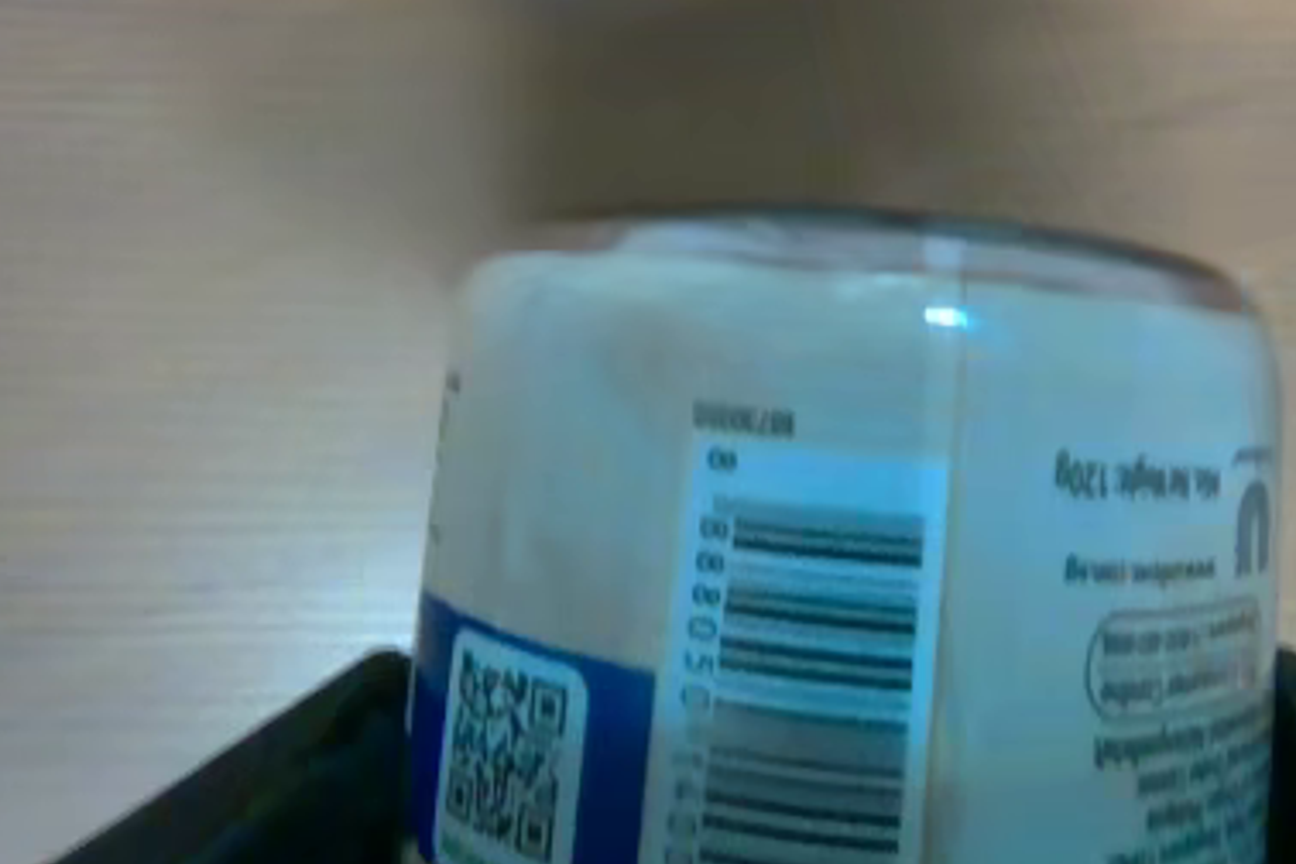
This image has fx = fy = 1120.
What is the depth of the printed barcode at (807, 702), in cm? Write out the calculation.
True span ≈ 1.4 cm
Opposite edges: (685, 695), (927, 710)
Span in pixels = sqrt((927 - 685)^2 + (710 - 695)^2) = 242 px
Distance = focal length * true span / span in pixels = 1120 * 1.4 / 242 = 6.5 cm
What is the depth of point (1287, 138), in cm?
21.2
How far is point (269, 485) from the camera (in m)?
0.189
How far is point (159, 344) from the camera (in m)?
0.186
